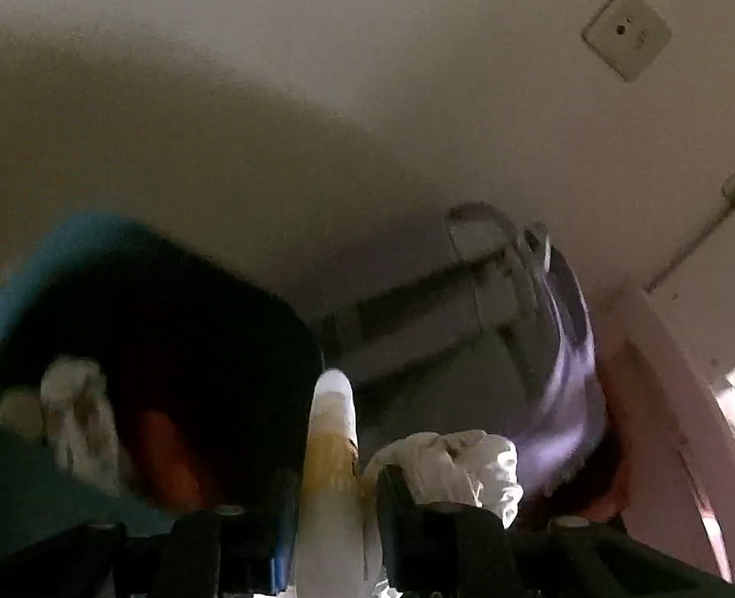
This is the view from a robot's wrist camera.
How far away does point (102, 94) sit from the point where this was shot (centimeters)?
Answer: approximately 56.5 centimeters
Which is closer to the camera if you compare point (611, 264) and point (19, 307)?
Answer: point (19, 307)
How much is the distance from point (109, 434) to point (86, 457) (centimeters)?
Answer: approximately 2.8 centimeters
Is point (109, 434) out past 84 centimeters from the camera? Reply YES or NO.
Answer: NO
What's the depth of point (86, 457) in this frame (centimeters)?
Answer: approximately 40.1 centimeters
